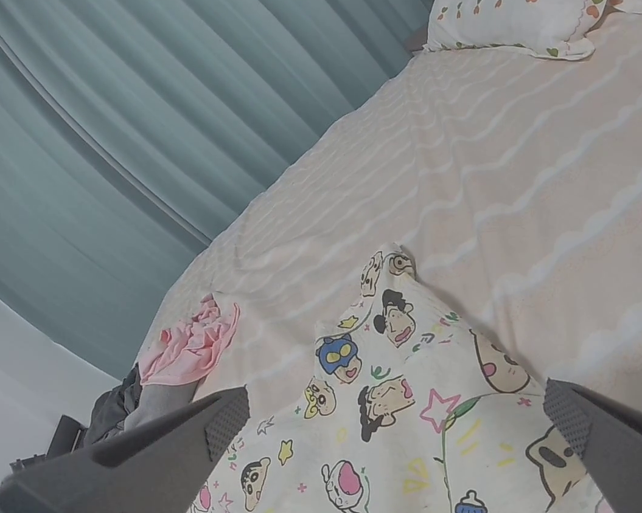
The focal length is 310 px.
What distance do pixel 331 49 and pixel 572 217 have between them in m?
1.29

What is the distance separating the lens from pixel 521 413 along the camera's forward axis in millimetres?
129

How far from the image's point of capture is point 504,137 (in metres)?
0.31

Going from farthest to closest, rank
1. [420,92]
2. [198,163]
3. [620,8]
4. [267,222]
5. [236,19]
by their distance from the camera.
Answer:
1. [198,163]
2. [236,19]
3. [267,222]
4. [420,92]
5. [620,8]

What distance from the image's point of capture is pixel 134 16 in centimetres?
104.5

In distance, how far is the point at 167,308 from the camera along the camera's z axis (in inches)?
50.83

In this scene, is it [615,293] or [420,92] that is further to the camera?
[420,92]

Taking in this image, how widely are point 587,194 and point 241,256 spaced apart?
81.0 centimetres

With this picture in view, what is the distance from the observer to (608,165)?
0.18 meters

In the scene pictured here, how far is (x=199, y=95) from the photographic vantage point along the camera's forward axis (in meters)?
1.25

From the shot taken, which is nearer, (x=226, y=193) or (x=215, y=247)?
(x=215, y=247)

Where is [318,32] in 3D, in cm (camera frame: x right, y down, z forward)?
(-4.5, -91.2, 112.3)

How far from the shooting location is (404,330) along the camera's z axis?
227 mm

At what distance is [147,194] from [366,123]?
1.19 metres

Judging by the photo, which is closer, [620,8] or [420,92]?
[620,8]

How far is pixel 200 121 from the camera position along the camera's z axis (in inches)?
51.61

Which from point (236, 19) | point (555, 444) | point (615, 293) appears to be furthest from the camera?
point (236, 19)

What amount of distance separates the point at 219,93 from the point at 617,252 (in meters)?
1.45

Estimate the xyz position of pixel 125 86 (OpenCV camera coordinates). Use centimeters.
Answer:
(-90.0, -71.9, 120.7)

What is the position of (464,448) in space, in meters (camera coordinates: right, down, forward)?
(0.070, 0.103, 0.140)

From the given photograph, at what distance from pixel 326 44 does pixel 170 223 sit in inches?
44.49

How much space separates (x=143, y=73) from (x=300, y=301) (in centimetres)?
135.1

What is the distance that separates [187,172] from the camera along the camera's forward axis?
143.4 centimetres
